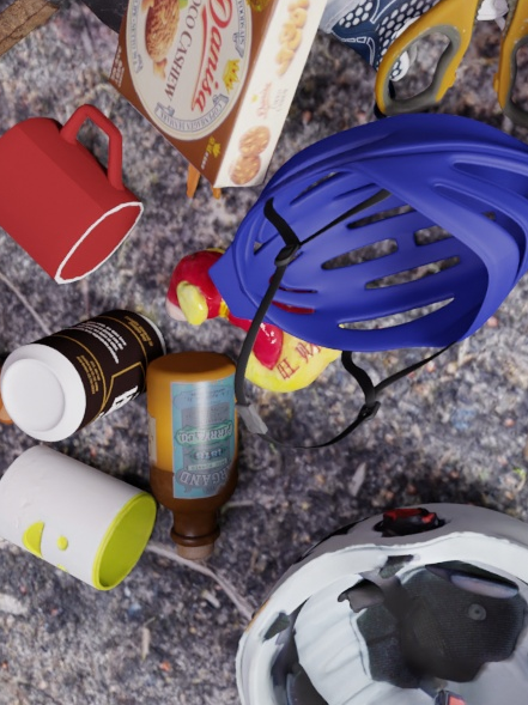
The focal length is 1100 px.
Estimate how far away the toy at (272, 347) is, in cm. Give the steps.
Edges: (176, 265), (312, 383)
True size ≈ 13.2 cm
Size in the image = √((312 − 176)² + (383 − 265)²) = 180 px
Distance = focal length × true size / size in the image = 1100 × 13.2 / 180 = 80.7 cm
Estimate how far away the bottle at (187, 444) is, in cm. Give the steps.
Edges: (189, 351), (198, 561)
True size ≈ 16.2 cm
Size in the image = √((198 − 189)² + (561 − 351)²) = 210 px
Distance = focal length × true size / size in the image = 1100 × 16.2 / 210 = 84.9 cm
